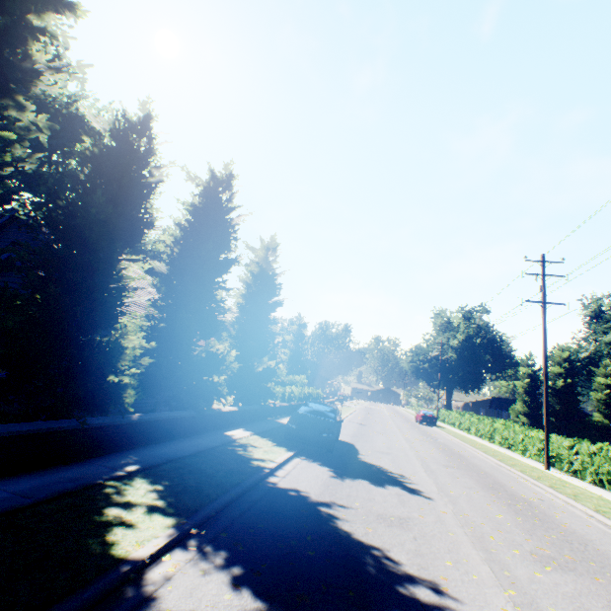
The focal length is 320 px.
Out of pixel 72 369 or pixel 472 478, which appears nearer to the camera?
pixel 72 369

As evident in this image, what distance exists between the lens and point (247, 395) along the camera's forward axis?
1796cm

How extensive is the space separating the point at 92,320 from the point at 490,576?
356 inches

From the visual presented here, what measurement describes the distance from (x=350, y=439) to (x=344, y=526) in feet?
35.6

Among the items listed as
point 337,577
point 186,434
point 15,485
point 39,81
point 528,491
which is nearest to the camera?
point 337,577

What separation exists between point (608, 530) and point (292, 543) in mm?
8858

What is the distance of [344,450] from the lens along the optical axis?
42.1 ft

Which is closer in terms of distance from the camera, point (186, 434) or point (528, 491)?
point (186, 434)

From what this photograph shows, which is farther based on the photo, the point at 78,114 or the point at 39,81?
the point at 78,114

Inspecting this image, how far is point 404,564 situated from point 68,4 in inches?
454

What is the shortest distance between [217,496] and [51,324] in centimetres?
528

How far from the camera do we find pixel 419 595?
3984mm

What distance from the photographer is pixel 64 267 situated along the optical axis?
293 inches

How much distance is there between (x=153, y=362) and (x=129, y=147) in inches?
248

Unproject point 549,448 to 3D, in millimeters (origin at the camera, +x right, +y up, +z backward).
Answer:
(13646, -8004, -17759)

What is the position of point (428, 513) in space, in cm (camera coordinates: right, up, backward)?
(273, -462, -703)

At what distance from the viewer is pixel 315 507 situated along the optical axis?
630cm

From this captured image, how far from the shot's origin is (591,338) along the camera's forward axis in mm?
59624

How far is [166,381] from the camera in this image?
34.8ft

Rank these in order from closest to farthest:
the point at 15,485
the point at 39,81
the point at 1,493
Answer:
the point at 1,493
the point at 15,485
the point at 39,81

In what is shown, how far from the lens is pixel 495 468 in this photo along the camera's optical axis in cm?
1469

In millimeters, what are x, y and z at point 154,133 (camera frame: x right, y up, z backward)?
(-4563, 5188, -9499)

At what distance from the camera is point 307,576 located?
3995mm
